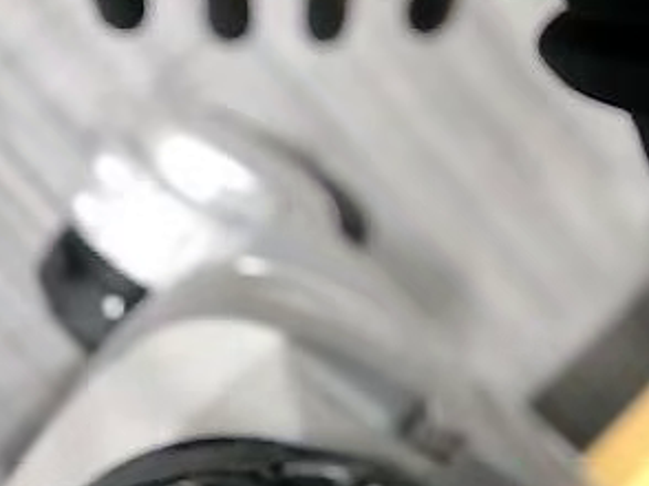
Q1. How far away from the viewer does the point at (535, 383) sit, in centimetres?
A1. Around 63.3 cm.

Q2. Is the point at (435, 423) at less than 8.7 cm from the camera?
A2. Nope

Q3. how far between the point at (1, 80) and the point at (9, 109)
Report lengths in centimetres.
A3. I get 2.4 cm.

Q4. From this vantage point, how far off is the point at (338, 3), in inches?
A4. Maybe 7.3 in.

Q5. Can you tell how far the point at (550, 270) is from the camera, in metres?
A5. About 0.630 m.

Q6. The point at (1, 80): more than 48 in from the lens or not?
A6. Nope

